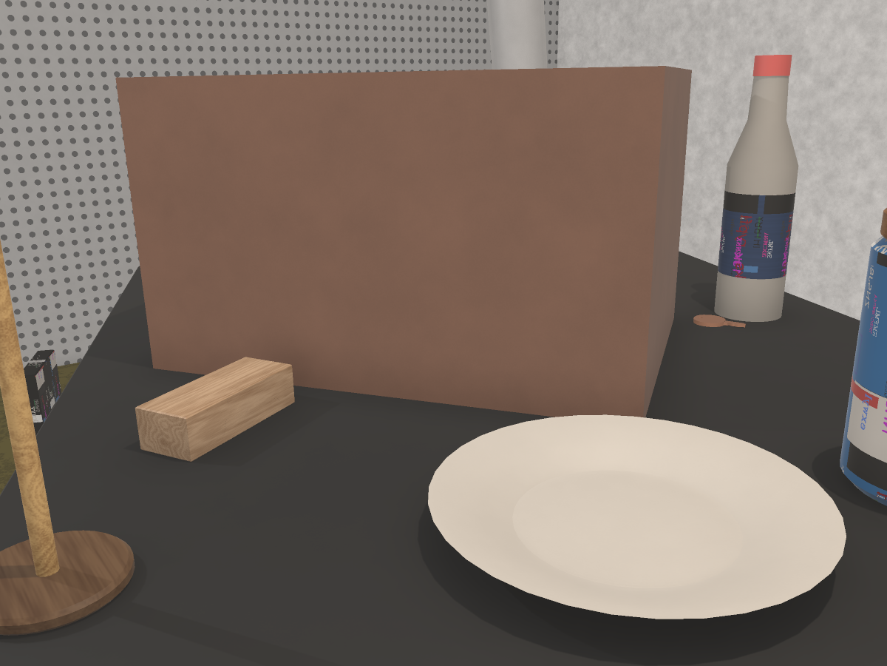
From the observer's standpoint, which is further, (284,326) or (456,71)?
(284,326)

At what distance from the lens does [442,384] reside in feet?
1.824

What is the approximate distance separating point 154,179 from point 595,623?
44.1 centimetres

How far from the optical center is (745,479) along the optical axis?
1.387ft

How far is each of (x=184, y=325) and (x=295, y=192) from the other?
0.484 ft

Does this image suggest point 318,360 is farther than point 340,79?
Yes

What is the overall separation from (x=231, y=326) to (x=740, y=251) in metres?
0.448

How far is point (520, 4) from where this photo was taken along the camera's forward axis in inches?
33.99

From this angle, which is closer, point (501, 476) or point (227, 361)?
point (501, 476)

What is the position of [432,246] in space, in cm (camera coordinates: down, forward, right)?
(-5.7, 52.9, -0.7)

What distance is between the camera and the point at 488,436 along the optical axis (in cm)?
46.0

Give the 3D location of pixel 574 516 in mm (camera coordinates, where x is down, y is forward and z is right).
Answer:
(92, 404, 66)

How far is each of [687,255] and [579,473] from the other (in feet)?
2.091

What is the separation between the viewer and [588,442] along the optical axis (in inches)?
18.44

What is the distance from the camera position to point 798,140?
353.2 centimetres

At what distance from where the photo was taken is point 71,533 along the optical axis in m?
0.389

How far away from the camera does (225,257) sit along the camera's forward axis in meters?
0.586
